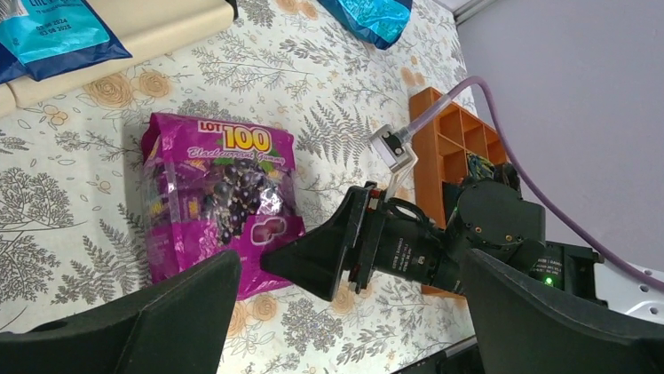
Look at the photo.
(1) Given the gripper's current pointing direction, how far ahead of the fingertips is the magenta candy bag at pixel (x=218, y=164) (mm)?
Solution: 155
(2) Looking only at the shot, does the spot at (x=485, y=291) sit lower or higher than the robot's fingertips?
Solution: lower
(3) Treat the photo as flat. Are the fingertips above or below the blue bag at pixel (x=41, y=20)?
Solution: below
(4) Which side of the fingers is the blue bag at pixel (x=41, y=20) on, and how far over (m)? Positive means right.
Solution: -0.216
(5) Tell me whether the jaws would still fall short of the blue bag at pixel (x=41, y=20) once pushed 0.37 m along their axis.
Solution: no
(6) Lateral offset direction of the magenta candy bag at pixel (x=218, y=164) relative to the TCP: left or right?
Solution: left
